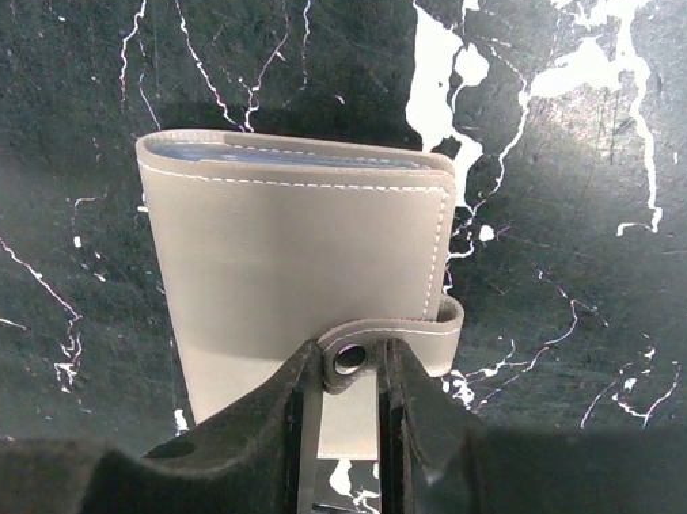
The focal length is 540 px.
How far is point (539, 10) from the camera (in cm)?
11.1
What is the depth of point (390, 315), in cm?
14.2
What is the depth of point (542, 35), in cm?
11.4
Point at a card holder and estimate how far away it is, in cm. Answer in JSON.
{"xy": [292, 240], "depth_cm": 12.8}
